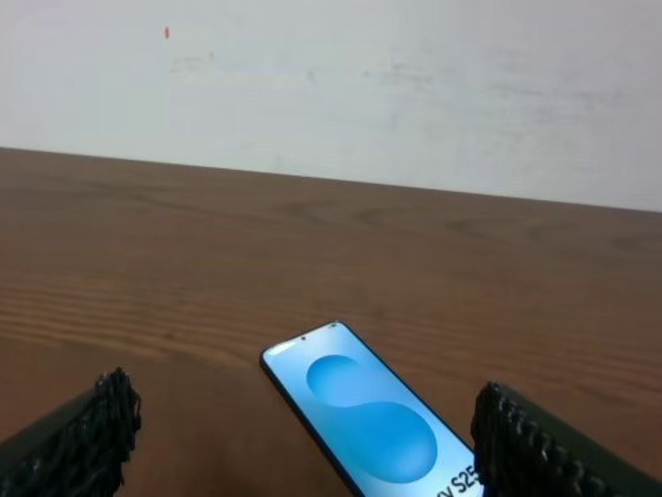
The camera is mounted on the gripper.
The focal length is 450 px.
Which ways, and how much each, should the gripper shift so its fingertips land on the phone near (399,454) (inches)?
Roughly 2.2 inches right, 5.9 inches down and 4.3 inches forward.
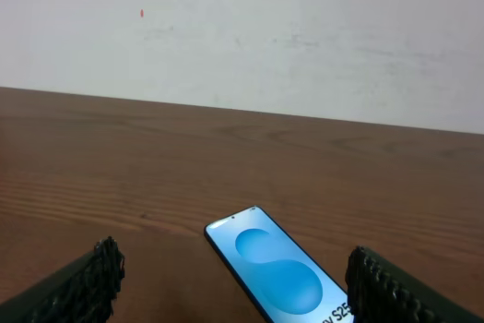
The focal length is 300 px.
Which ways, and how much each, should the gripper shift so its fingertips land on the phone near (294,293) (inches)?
Roughly 2.1 inches right, 5.9 inches down and 4.4 inches forward.
